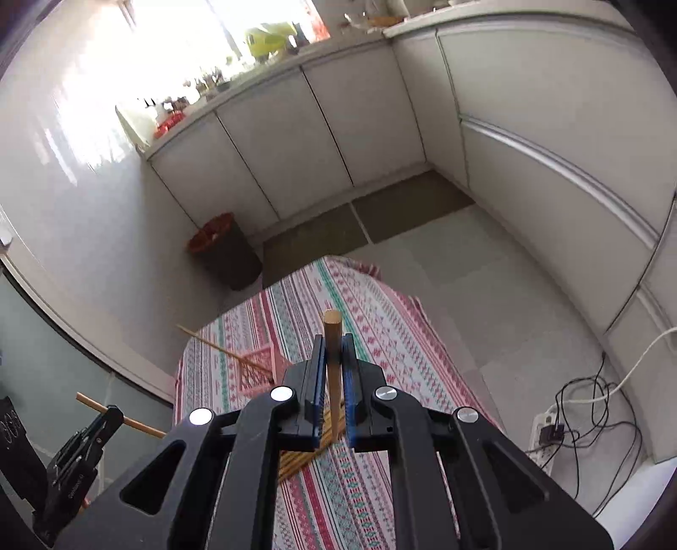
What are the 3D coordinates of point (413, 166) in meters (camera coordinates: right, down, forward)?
(0.398, -0.571, 1.193)

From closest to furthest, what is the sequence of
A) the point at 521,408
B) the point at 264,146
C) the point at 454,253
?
the point at 521,408, the point at 454,253, the point at 264,146

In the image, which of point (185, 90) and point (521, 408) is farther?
point (185, 90)

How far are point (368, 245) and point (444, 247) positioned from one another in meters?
0.307

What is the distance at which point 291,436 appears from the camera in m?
0.067

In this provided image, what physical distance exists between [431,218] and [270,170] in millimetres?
736

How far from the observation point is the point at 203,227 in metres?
1.132

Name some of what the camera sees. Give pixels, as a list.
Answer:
- power strip (537, 426)

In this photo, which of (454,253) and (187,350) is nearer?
(187,350)

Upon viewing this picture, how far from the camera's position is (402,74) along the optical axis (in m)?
0.850

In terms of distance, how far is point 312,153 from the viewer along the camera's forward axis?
3.504 feet

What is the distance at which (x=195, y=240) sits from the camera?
1.089 m

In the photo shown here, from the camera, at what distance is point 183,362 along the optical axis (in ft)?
2.000

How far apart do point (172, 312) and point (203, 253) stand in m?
0.289

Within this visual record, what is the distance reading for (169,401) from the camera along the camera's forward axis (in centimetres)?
52.5

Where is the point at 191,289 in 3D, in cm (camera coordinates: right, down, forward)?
(-60.9, 4.0, 98.9)

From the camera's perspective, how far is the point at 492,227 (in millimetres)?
847

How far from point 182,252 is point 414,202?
1.069 metres
